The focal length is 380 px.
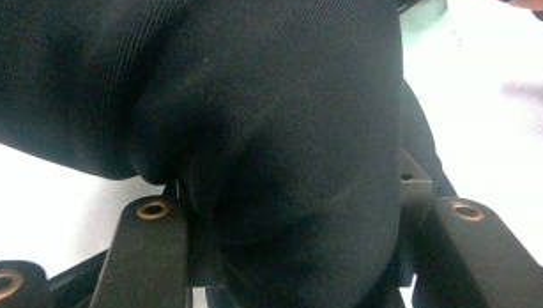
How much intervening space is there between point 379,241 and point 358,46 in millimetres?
37

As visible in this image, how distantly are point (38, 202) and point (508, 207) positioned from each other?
0.300 meters

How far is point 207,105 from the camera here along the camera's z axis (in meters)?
0.058

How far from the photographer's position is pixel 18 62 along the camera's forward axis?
7.1 centimetres

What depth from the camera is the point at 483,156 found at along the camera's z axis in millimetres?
287

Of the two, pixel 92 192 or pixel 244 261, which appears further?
pixel 92 192

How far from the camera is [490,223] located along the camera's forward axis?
0.074 m

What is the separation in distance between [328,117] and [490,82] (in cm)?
30.9

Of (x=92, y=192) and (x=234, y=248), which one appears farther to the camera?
(x=92, y=192)

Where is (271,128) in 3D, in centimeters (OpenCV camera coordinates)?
(0.0, -0.4, 6.0)

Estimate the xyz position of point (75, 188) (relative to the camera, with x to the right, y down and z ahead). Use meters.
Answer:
(-0.108, 0.019, 0.204)

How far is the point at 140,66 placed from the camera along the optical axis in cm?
5.8

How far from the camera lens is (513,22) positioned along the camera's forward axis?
35.3 cm

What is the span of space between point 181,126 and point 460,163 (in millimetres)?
264

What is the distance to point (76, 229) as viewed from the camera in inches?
7.78

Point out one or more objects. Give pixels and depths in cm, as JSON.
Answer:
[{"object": "black cloth", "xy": [266, 144], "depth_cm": 6.1}]

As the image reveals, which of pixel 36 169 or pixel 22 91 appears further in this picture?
pixel 36 169

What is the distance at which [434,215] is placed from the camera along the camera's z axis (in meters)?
0.078
